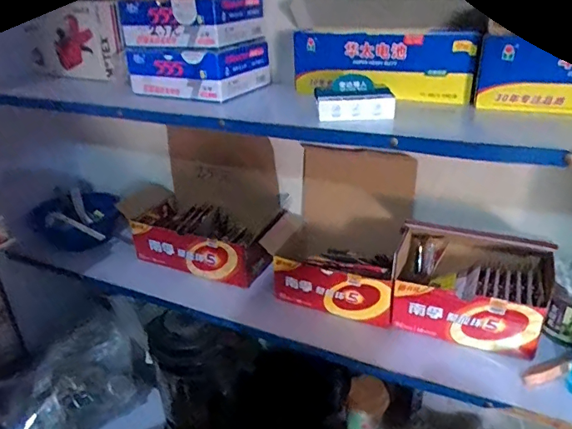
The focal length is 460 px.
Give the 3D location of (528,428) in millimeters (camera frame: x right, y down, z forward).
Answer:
(441, 390, 847)

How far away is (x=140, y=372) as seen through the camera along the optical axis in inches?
37.05

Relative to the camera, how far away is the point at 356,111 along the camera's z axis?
554 mm

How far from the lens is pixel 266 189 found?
3.348ft

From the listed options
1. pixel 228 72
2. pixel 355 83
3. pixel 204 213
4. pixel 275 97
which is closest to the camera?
pixel 355 83

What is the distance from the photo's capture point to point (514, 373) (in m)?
0.638

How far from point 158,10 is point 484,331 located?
0.648 m

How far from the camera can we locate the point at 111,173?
1.065 meters

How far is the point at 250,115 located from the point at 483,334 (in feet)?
1.595

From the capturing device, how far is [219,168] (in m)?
0.964

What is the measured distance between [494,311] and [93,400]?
2.384ft

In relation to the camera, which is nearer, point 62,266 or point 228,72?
point 228,72

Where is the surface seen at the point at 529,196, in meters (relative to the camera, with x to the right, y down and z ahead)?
(0.366, -0.027, 0.698)

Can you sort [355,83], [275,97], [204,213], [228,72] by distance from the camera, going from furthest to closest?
[204,213], [275,97], [228,72], [355,83]

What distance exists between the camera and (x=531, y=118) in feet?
1.878

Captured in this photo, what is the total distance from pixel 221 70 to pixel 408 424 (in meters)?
0.714

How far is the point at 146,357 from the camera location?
94.7cm

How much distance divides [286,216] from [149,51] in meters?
0.361

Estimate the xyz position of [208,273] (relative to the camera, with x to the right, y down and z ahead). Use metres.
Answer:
(-0.138, 0.106, 0.830)

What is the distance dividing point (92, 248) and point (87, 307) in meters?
0.117

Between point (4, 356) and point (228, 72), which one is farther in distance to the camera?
point (4, 356)

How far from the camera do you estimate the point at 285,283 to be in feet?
2.488

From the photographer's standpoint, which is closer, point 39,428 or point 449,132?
point 449,132
